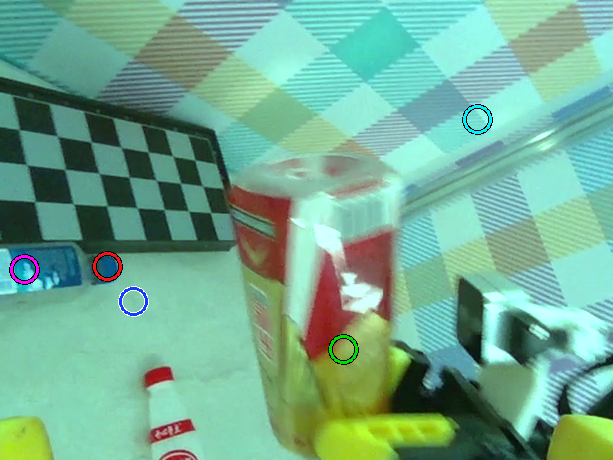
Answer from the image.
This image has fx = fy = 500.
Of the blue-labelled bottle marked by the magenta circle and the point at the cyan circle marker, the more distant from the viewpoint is the point at the cyan circle marker.
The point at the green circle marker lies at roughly twenty-two centimetres from the camera.
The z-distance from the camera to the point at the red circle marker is fifty-one centimetres.
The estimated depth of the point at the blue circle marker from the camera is fifty-six centimetres.
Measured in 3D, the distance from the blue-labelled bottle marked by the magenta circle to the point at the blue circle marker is sixteen centimetres.
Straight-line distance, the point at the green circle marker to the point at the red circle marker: thirty-six centimetres.
